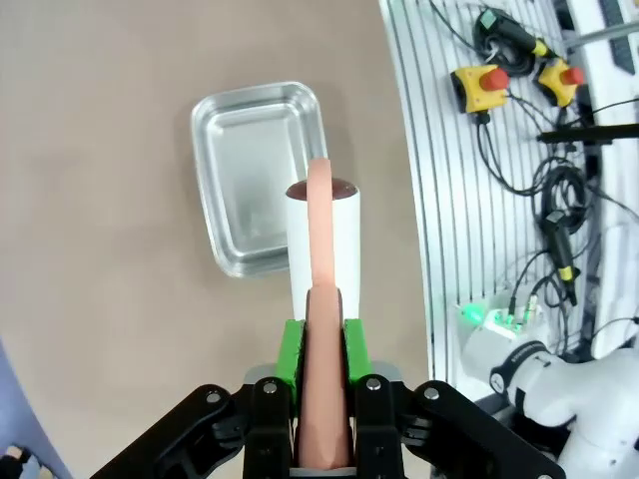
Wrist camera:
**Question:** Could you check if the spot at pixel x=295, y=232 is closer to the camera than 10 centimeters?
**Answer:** No.

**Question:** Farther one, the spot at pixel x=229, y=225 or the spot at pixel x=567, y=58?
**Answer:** The spot at pixel x=567, y=58.

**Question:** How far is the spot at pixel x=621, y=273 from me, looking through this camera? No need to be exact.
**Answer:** 70 centimeters.

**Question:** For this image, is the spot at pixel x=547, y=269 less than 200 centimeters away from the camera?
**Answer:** Yes.

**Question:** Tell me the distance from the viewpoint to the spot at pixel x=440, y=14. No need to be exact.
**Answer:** 54 centimeters.

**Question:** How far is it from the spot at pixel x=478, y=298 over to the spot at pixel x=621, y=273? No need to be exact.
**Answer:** 48 centimeters.

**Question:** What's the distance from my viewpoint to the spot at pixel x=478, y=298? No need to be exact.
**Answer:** 66 centimeters.

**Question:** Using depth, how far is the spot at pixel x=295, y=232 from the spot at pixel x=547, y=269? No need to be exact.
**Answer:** 71 centimeters.

